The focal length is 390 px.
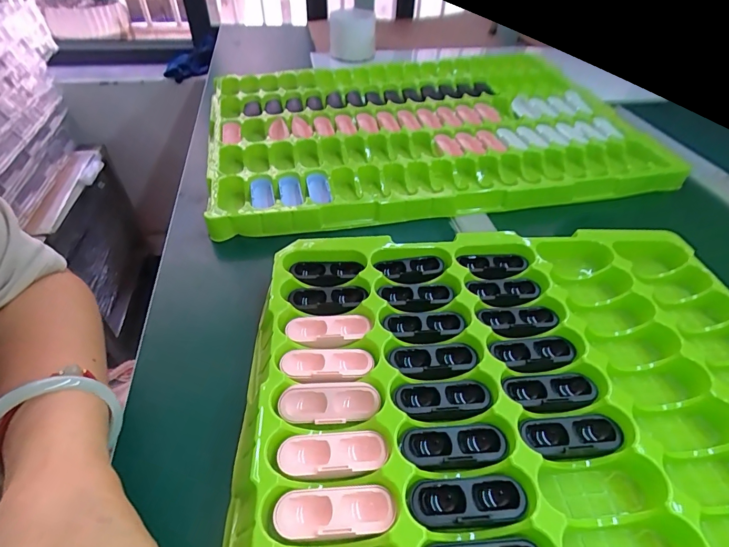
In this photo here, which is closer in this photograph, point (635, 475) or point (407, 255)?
point (635, 475)

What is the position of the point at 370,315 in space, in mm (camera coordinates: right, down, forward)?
(4, 33, 309)

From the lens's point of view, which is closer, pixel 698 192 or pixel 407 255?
pixel 407 255

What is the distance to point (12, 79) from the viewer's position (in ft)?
2.54

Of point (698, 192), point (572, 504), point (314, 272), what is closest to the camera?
point (572, 504)

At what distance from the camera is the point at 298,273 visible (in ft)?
1.11

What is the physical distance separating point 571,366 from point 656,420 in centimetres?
6.5

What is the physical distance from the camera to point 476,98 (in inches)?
24.62

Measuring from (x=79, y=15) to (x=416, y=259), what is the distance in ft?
5.53

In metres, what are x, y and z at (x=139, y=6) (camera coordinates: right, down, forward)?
(-0.850, -1.009, 1.472)

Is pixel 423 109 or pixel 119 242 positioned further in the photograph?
pixel 119 242

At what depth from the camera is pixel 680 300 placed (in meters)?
0.35

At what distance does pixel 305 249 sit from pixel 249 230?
76 mm

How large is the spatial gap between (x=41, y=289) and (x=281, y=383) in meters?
0.18

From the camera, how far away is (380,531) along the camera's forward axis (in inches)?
8.15

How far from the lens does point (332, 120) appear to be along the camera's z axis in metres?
0.55

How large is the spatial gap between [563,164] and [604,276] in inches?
9.04

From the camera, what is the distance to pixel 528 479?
22.1 cm

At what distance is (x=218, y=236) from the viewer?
0.39 metres

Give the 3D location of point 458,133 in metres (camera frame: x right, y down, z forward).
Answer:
(0.131, -0.194, 0.542)

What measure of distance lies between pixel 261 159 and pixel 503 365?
383 mm

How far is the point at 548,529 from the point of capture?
0.663 feet

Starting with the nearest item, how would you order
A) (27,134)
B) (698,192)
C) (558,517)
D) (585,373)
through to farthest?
(558,517), (585,373), (698,192), (27,134)
